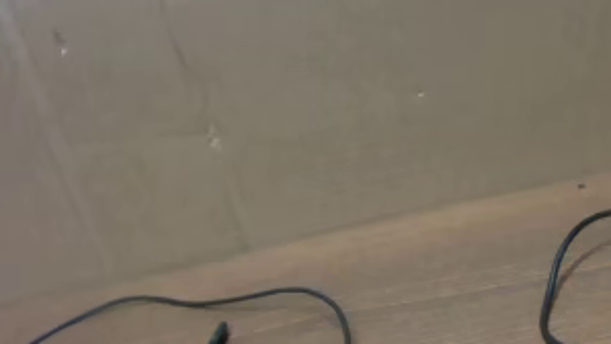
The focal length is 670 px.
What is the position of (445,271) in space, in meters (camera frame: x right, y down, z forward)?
(0.110, 0.078, 0.508)

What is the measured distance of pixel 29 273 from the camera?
707mm

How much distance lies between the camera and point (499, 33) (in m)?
0.568

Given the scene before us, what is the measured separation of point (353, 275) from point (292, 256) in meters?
0.089

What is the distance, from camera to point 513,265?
486 mm

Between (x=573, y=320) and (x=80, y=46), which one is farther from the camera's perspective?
(x=80, y=46)

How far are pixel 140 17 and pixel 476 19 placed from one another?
0.287 m

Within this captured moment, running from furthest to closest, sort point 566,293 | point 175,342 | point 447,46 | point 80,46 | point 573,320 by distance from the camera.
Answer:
1. point 80,46
2. point 447,46
3. point 175,342
4. point 566,293
5. point 573,320

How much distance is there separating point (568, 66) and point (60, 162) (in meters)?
0.473

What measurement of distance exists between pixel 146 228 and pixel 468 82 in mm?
337

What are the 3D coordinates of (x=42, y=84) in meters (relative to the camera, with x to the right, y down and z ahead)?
(-0.229, -0.075, 0.642)

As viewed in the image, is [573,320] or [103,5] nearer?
[573,320]

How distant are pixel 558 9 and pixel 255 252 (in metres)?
0.356

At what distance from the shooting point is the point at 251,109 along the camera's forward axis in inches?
24.49

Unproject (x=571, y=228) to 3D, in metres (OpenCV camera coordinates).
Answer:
(0.214, 0.045, 0.510)

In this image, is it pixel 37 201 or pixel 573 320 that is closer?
pixel 573 320

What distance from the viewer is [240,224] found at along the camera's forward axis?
25.96 inches

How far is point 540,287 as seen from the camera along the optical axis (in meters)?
0.446

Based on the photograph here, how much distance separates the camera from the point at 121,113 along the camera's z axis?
2.102 feet

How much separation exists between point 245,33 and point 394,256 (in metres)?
0.232

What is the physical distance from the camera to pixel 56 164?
66.5 cm

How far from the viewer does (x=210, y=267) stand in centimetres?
65.4

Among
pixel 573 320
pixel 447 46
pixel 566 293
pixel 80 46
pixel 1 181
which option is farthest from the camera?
pixel 1 181
